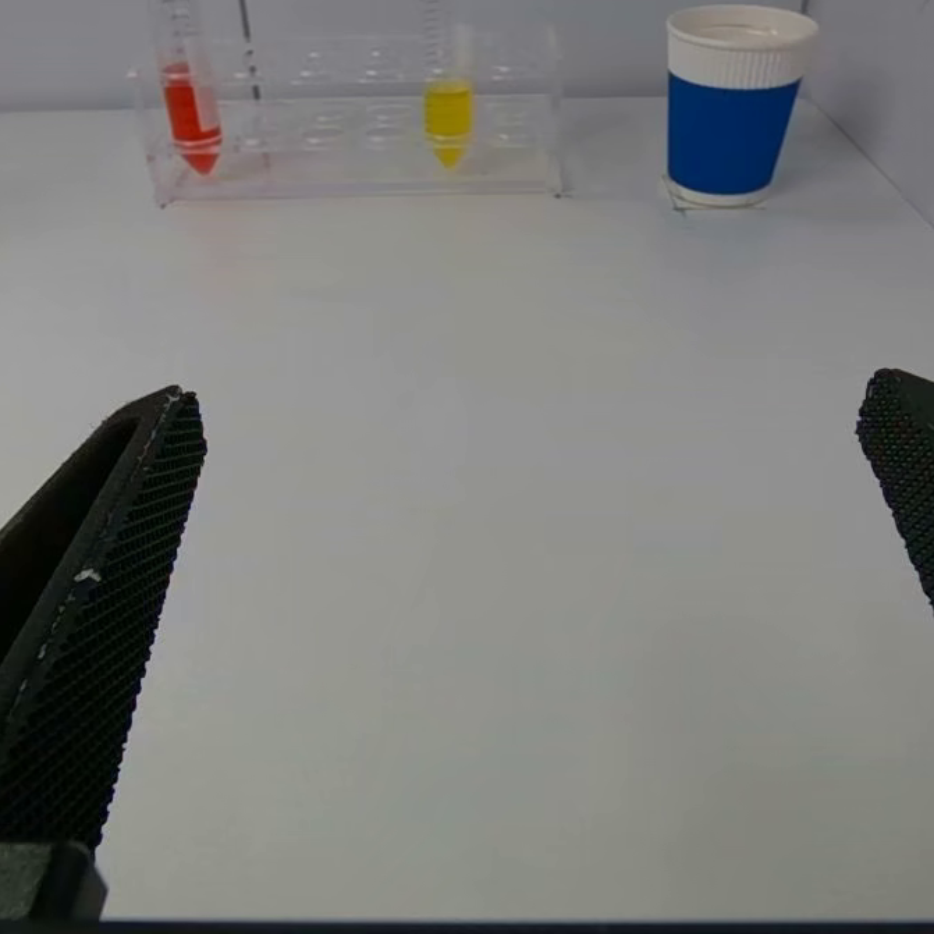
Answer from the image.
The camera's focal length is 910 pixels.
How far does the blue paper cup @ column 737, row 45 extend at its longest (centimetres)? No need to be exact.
11 centimetres
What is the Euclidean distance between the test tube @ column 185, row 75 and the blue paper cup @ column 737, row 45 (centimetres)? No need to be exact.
29 centimetres
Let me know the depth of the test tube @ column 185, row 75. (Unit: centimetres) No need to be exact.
50 centimetres
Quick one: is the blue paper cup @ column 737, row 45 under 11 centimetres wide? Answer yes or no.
yes
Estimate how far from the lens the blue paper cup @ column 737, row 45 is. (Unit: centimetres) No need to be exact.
44 centimetres
